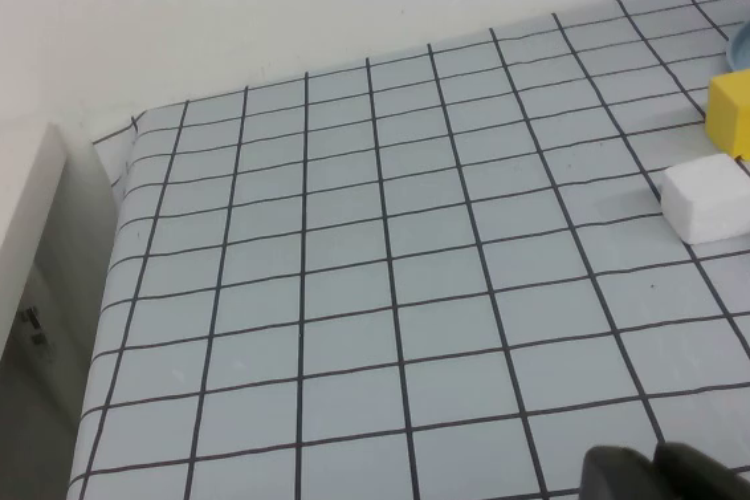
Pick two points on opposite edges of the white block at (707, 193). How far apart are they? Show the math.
Physical size: about 4.0 cm
Opposite edges: (699, 160), (719, 239)
Apparent size = sqrt((719 - 699)^2 + (239 - 160)^2) = 81 px
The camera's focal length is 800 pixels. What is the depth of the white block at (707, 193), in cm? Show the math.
Distance from the camera = focal length * physical size / apparent size = 800 * 4.0 / 81 = 39.5 cm
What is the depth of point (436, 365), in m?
0.355
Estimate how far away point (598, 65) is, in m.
0.537
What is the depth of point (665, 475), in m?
0.101
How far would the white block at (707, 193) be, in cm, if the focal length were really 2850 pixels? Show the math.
Distance from the camera = focal length * physical size / apparent size = 2850 * 4.0 / 81 = 140.7 cm
